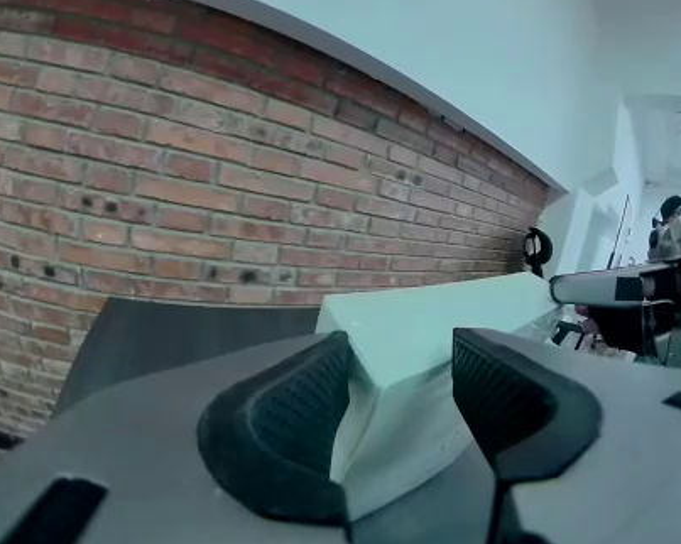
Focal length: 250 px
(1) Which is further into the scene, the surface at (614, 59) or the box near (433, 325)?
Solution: surface at (614, 59)
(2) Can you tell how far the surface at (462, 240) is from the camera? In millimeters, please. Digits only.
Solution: 962
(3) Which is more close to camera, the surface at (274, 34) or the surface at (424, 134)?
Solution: surface at (274, 34)
